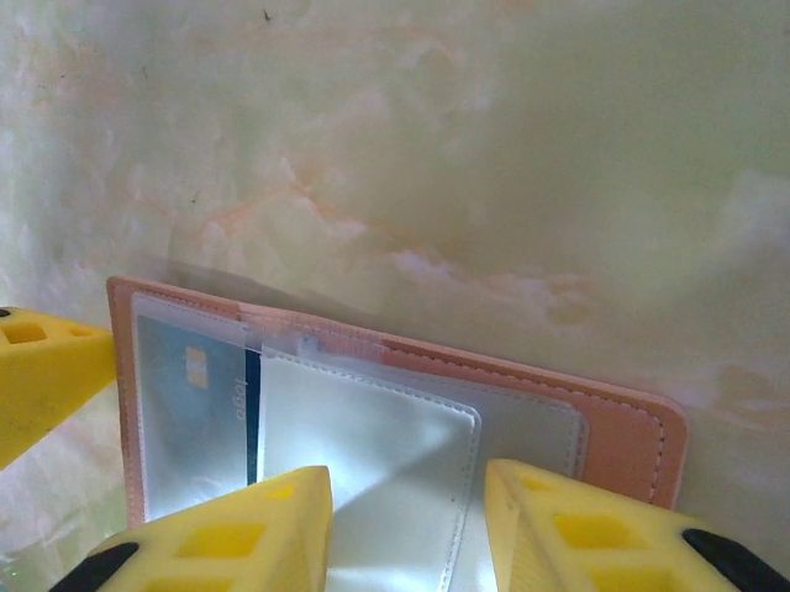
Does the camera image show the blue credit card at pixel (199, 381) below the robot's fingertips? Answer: No.
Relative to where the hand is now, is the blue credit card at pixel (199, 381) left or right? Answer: Left.
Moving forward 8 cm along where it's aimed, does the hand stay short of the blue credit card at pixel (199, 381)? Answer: No.
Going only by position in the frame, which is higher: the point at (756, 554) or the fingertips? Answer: The fingertips.
